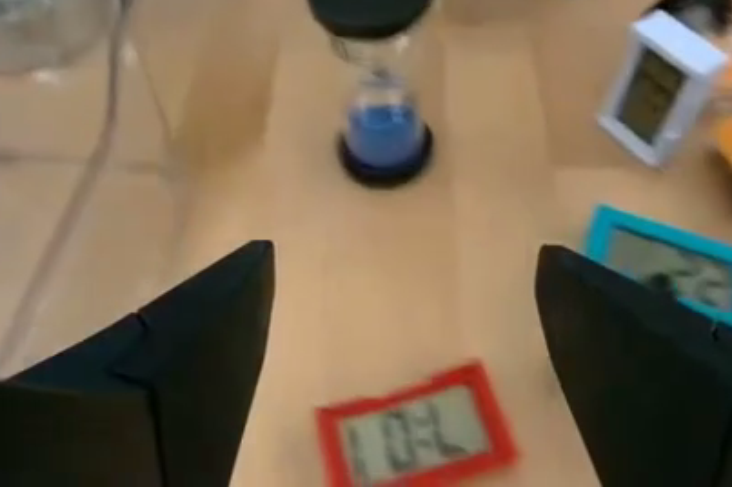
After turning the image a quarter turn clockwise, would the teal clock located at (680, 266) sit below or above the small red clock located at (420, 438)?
Below.
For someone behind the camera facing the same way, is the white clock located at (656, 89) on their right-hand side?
Yes.
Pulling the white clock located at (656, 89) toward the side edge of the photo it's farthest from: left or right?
Left.
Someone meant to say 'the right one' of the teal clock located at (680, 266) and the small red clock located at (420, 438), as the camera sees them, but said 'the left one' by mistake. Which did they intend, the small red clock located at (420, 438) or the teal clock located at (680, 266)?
The teal clock.
